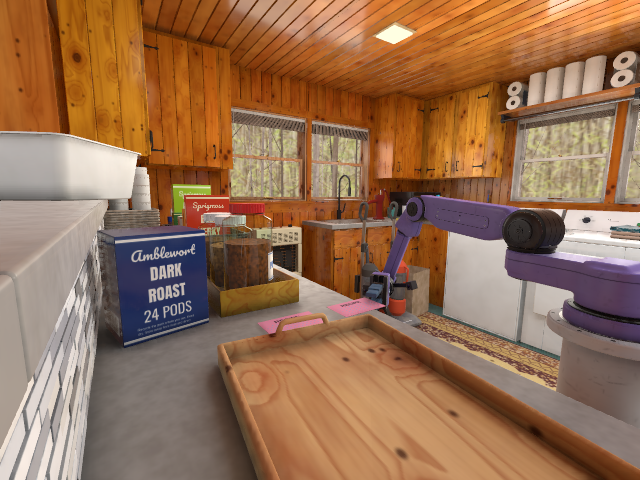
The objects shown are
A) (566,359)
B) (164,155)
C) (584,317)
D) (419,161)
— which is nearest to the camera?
(584,317)

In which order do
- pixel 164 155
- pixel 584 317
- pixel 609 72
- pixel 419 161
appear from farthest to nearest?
pixel 419 161
pixel 609 72
pixel 164 155
pixel 584 317

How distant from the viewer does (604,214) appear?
8.083ft

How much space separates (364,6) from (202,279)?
6.339 feet

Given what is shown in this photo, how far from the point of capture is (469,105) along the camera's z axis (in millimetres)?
3115

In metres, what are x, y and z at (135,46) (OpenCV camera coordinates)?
(-0.906, -0.950, 1.523)

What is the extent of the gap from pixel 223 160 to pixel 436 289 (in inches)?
98.18

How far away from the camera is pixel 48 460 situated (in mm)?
195

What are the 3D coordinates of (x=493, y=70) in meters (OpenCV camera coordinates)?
(1.522, -1.487, 2.719)

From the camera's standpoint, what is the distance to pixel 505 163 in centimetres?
318.1

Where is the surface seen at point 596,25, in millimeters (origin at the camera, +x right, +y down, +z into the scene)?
(1774, -1376, 1989)

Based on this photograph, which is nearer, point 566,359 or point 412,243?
point 566,359

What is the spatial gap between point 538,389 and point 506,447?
0.162m

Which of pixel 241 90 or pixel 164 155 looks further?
pixel 241 90

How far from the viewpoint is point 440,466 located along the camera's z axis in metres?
0.307

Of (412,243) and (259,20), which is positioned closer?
(259,20)

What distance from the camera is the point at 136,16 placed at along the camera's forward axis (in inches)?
59.43

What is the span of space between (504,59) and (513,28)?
51.7 cm

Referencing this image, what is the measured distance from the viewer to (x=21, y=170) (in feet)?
2.615

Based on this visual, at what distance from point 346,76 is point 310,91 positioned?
395mm

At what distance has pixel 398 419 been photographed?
371 mm

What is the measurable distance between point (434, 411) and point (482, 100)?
3.370 metres

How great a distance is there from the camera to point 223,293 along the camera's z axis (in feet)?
2.245
